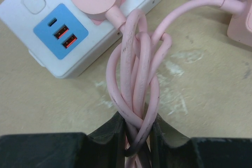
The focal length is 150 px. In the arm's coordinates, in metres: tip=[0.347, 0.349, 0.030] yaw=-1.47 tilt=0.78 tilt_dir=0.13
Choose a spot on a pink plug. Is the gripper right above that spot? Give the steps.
Pink plug: at (95, 7)
Going straight down, the gripper lands at: (138, 113)
Gap right in the picture ~ -0.030 m
Gap up in the picture ~ 0.087 m
Picture right, in the arm's axes = (cos(yaw), sin(yaw)) = (cos(-1.47), sin(-1.47)) = (0.101, -0.995)
Picture up, in the arm's axes = (-sin(yaw), cos(yaw)) = (0.995, 0.101)
Move = gap right * picture right + gap up * picture up = -0.030 * (0.101, -0.995) + 0.087 * (0.995, 0.101) = (0.084, 0.039) m
New position = tip + move = (0.347, 0.349) + (0.084, 0.039) = (0.431, 0.388) m
Length of the move = sqrt(0.084**2 + 0.039**2) = 0.093 m
Lined up (within 0.02 m)? 0.093 >= 0.02, so no
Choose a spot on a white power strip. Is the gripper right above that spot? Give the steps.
White power strip: at (62, 38)
Going straight down, the gripper lands at: (138, 113)
Gap right in the picture ~ -0.061 m
Gap up in the picture ~ 0.065 m
Picture right, in the arm's axes = (cos(yaw), sin(yaw)) = (cos(-1.47), sin(-1.47)) = (0.101, -0.995)
Picture up, in the arm's axes = (-sin(yaw), cos(yaw)) = (0.995, 0.101)
Move = gap right * picture right + gap up * picture up = -0.061 * (0.101, -0.995) + 0.065 * (0.995, 0.101) = (0.059, 0.067) m
New position = tip + move = (0.347, 0.349) + (0.059, 0.067) = (0.406, 0.416) m
Length of the move = sqrt(0.059**2 + 0.067**2) = 0.089 m
Lined up (within 0.02 m)? 0.089 >= 0.02, so no
